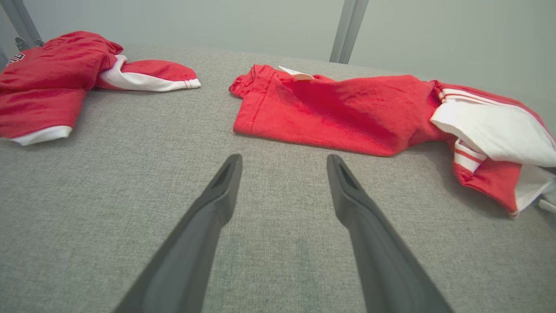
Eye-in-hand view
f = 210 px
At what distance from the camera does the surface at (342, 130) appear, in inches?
8.2 in
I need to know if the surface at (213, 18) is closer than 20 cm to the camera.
nope
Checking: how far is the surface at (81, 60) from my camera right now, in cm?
19.2 cm
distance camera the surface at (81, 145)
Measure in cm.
17.2 cm
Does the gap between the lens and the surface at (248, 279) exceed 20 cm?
nope
